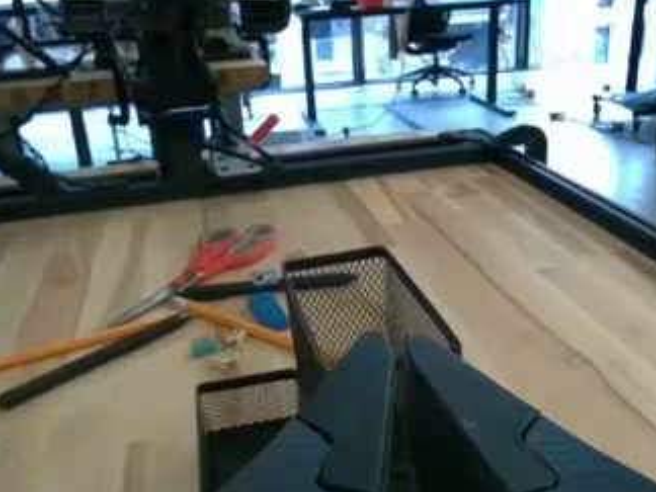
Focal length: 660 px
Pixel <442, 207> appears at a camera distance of 67.2 centimeters.
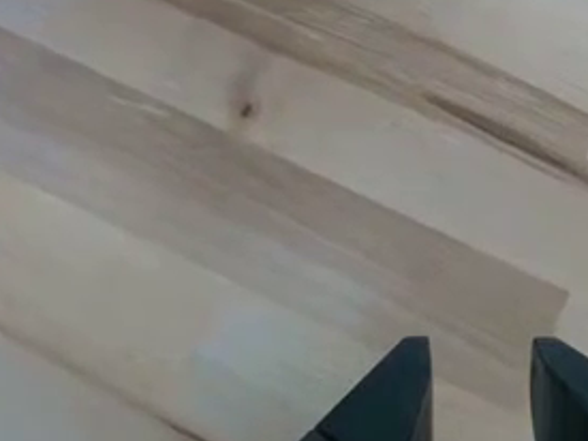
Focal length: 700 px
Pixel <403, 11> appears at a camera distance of 24.2 centimeters.
